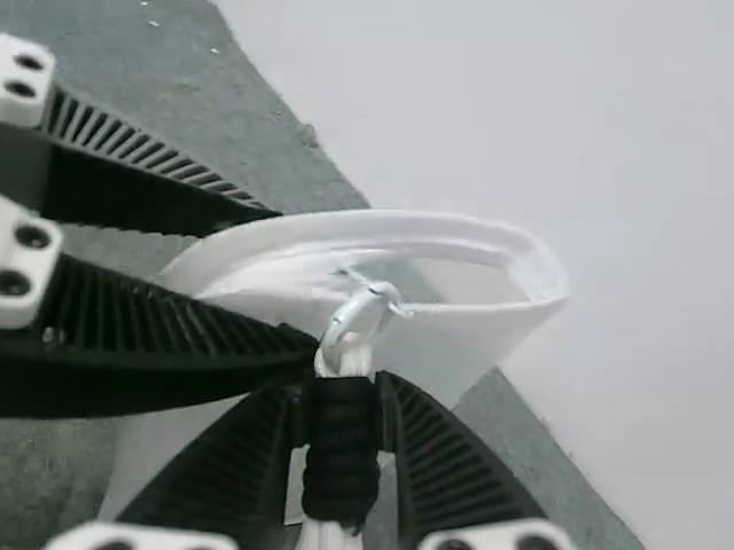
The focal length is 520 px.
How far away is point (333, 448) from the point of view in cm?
11.6

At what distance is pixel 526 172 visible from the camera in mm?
461

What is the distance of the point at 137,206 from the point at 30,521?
181mm

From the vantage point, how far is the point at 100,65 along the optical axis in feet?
1.38

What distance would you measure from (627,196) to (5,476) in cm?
44.0

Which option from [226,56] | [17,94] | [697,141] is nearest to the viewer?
[17,94]

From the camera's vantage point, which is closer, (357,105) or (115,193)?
(115,193)

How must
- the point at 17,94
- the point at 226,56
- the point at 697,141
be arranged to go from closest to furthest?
the point at 17,94 < the point at 697,141 < the point at 226,56

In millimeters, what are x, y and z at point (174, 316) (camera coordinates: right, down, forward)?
(-44, 9, 113)

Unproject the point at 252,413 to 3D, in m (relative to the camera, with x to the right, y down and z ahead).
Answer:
(-0.025, 0.028, 0.106)

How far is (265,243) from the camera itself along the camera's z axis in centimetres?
14.4

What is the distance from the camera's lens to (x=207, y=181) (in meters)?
0.14

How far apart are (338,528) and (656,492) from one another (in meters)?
0.45

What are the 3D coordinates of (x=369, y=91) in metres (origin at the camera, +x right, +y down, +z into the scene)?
(-0.007, -0.190, 0.531)

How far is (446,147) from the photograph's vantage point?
1.637 ft

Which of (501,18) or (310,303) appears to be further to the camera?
(501,18)

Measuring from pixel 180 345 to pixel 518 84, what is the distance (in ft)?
1.38

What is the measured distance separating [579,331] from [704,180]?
158 mm

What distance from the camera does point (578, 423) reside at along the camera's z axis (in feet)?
1.57

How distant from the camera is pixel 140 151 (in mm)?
128

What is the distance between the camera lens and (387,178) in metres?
0.53

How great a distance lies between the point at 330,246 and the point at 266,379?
0.04 metres

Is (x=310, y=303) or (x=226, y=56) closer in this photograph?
(x=310, y=303)
